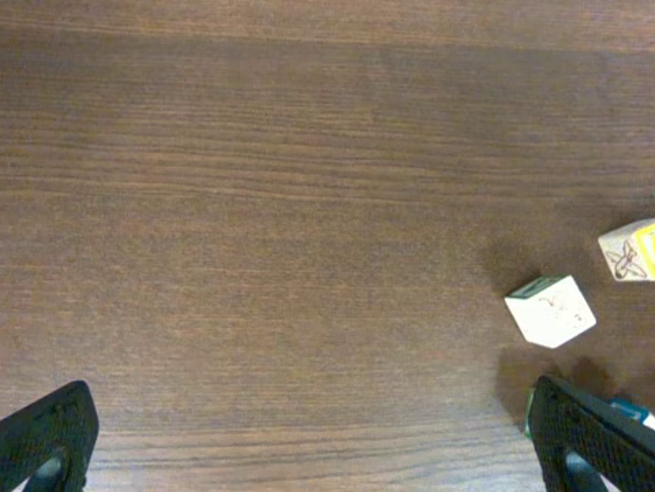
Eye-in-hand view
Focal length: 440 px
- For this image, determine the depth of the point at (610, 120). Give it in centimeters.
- Looks like 29.6 centimeters.
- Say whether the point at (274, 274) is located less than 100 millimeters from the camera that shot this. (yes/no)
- No
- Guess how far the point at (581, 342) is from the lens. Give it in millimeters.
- Roughly 280 millimeters.
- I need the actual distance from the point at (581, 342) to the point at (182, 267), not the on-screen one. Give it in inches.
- They're about 10.0 inches apart.
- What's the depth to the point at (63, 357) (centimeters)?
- That's 26.3 centimeters.
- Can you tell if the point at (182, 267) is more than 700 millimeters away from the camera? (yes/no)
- No
